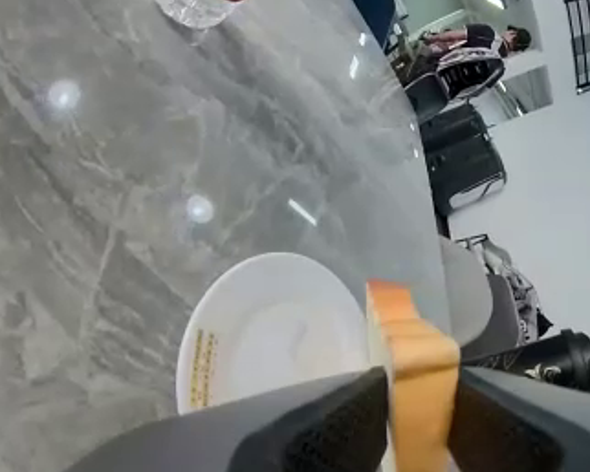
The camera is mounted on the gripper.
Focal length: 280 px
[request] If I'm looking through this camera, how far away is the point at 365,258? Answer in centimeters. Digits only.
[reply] 27.1
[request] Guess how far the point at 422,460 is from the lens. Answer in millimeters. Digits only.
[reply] 88
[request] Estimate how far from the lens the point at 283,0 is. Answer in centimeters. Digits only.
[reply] 28.8
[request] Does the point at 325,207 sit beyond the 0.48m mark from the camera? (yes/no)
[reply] No
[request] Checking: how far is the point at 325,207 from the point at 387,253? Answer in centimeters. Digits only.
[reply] 11.4
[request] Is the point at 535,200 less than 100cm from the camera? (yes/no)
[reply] No
